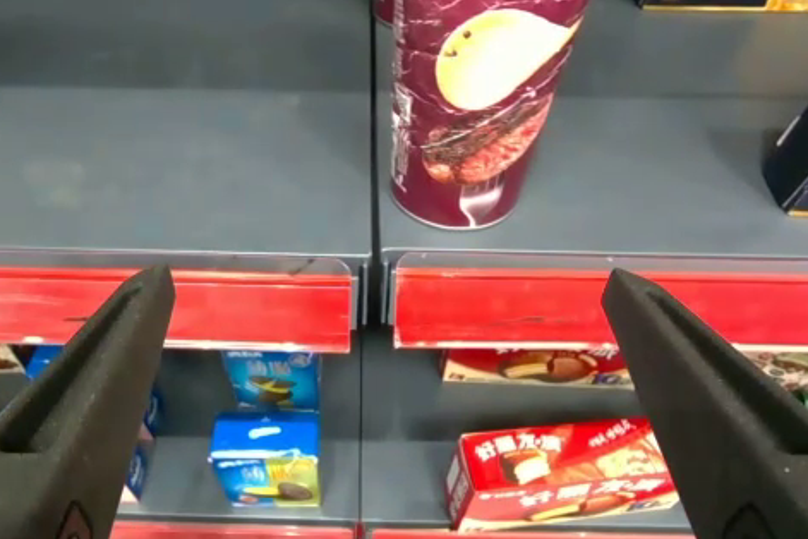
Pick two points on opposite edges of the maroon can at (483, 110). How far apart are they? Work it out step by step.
Physical size ≈ 6.3 cm
Endpoints: (394, 110), (548, 111)
Size in the image = √((548 - 394)² + (111 - 110)²) = 154 px
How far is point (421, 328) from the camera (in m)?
0.261
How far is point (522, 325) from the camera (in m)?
0.259
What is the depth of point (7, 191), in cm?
29.6
